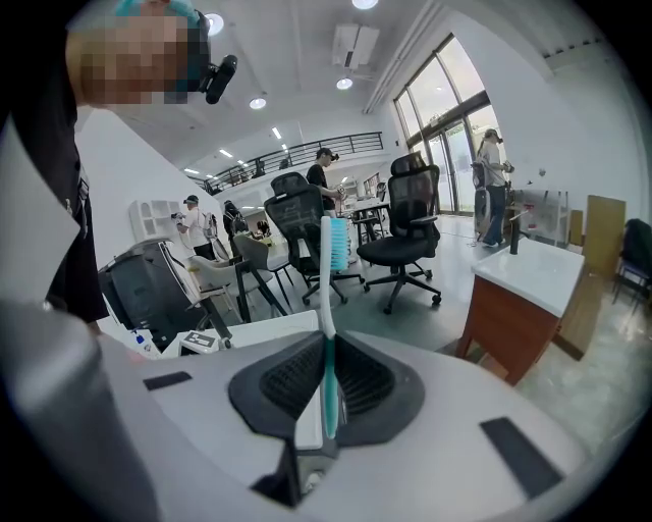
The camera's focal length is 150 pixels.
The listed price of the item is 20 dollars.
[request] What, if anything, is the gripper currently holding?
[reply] A toothbrush
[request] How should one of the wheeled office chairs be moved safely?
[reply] Push it slowly and steadily by its backrest, keeping its path clear of obstacles.
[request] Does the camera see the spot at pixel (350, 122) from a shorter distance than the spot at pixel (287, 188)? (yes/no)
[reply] no
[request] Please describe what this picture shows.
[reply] The picture shows a gripper's view of a bright, high-ceilinged indoor space with office chairs, tables and several people, with an item held upright between the black jaws in the foreground.
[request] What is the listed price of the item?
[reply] 20 dollars
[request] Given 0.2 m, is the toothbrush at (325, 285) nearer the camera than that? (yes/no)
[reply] yes
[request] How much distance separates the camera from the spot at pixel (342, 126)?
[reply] 4.9 m
